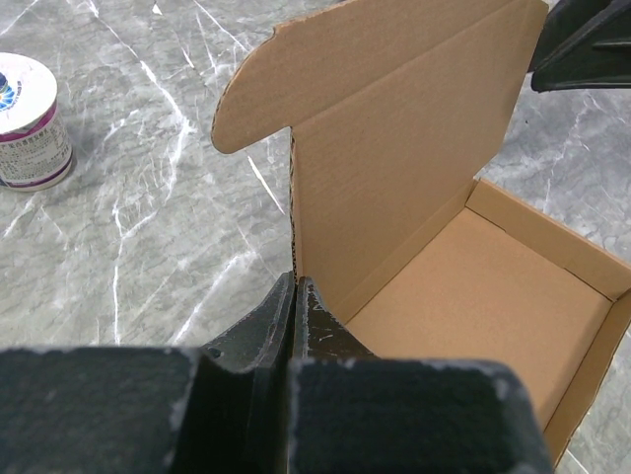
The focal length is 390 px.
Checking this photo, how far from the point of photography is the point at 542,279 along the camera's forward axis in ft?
0.96

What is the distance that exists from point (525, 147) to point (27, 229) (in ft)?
1.42

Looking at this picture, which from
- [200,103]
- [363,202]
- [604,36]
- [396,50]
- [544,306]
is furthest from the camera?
[200,103]

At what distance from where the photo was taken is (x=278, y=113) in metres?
0.11

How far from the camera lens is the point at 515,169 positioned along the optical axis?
1.203ft

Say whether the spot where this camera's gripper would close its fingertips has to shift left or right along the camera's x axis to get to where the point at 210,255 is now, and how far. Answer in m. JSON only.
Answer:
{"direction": "left", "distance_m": 0.066}

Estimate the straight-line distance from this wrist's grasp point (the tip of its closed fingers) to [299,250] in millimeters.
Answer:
14

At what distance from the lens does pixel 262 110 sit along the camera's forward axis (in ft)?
0.36

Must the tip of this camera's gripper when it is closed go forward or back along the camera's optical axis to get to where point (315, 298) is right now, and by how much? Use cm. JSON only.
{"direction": "back", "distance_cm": 3.3}

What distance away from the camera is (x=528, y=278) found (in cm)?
29.3

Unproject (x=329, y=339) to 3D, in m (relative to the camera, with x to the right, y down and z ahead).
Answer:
(0.003, 0.022, 0.087)

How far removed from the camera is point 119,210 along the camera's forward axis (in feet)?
0.89

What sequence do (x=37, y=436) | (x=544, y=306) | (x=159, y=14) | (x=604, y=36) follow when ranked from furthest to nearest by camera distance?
(x=159, y=14) → (x=544, y=306) → (x=604, y=36) → (x=37, y=436)

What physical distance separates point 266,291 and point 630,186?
0.38 metres

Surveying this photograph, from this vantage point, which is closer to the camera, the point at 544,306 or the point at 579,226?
the point at 544,306

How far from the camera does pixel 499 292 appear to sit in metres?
0.28

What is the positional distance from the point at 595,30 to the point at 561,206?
0.18 meters

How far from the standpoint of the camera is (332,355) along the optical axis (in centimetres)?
7.6

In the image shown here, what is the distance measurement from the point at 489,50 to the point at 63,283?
0.915 feet

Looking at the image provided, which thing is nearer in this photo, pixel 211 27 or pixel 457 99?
pixel 457 99

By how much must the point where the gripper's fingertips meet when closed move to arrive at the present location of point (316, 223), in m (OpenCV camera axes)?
(0.007, -0.024, 0.008)

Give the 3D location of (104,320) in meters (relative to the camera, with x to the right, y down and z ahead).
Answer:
(-0.127, 0.049, 0.231)

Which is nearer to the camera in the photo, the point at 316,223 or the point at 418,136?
the point at 316,223

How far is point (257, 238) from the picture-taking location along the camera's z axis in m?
0.28

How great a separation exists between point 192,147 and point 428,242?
202 mm

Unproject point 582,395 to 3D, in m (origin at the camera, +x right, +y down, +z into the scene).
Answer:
(0.169, 0.098, 0.241)

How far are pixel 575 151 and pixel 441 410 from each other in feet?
1.52
